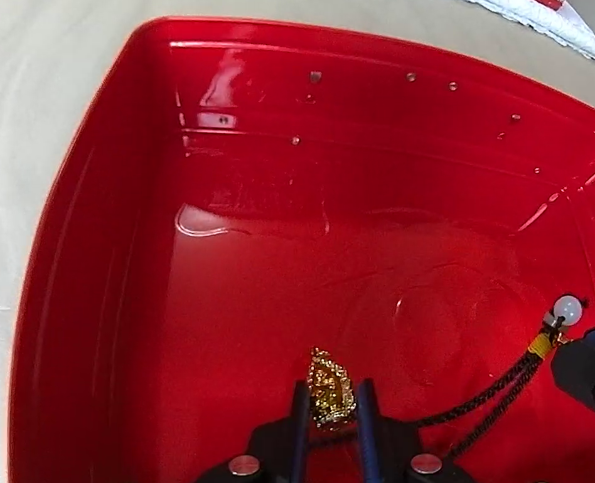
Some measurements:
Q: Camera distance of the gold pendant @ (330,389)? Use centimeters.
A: 12.9 centimeters
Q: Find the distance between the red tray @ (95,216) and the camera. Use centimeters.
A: 10.7 centimeters
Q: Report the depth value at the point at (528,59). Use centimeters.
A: 29.7 centimeters
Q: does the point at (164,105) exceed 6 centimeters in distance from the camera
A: Yes
